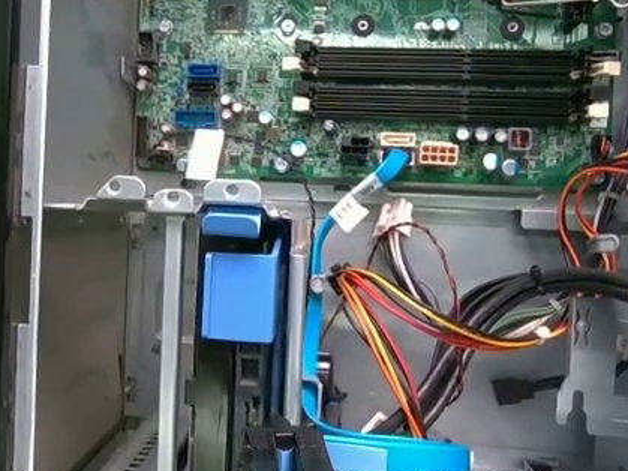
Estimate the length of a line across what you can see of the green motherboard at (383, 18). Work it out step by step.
Real size ≈ 24.3 cm
Edge pixels: (140, 14), (616, 23)
Apparent size = √((616 − 140)² + (23 − 14)²) = 476 px
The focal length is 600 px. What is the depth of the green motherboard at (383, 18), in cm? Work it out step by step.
Depth = focal length × real size / apparent size = 600 × 24.3 / 476 = 30.6 cm
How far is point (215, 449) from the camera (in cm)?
18.2
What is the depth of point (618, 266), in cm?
27.1
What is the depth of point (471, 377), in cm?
31.7
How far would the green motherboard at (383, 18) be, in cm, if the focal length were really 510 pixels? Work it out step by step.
Depth = focal length × real size / apparent size = 510 × 24.3 / 476 = 26.0 cm
